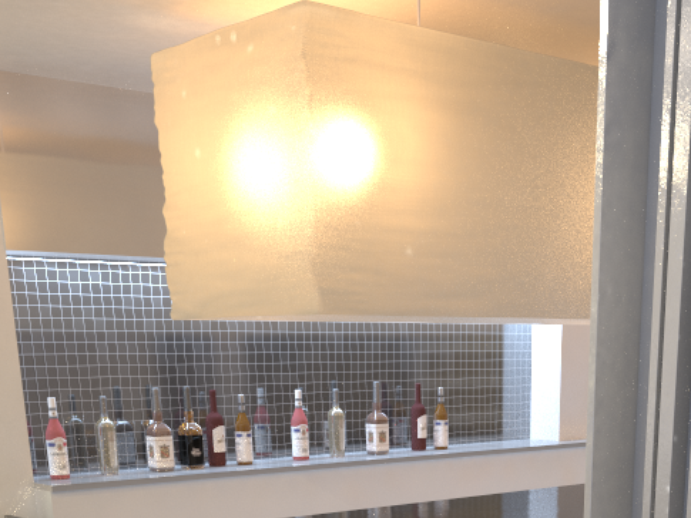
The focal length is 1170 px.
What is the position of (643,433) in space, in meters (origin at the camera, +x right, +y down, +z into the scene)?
(0.32, 0.17, 1.28)

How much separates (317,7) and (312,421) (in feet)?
5.06

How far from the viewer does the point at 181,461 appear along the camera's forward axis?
298 cm

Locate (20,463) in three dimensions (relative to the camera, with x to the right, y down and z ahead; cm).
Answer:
(-72, 43, 269)

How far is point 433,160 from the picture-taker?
6.89 feet

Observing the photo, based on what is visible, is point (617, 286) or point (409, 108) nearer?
point (617, 286)

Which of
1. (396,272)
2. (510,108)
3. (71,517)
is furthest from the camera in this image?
(71,517)

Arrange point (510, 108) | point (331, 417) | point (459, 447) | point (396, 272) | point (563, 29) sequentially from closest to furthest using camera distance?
point (396, 272), point (510, 108), point (563, 29), point (331, 417), point (459, 447)

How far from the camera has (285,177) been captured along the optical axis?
2.01 meters

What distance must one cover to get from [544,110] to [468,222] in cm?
26

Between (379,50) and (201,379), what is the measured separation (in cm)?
130

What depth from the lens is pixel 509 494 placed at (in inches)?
109

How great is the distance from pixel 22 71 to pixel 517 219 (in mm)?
1130

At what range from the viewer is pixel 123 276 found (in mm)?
3027

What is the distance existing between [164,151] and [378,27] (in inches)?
18.0

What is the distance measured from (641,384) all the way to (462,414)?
240cm

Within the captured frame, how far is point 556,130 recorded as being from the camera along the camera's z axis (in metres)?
2.28

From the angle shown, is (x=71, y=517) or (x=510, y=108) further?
(x=71, y=517)

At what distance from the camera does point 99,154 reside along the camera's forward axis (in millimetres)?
2881

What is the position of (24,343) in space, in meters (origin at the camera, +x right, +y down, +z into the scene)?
(-0.72, 0.19, 2.86)

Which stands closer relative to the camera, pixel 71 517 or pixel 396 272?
pixel 396 272

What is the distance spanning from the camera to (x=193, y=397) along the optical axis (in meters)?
3.11

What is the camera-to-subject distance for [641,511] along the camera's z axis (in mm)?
1271
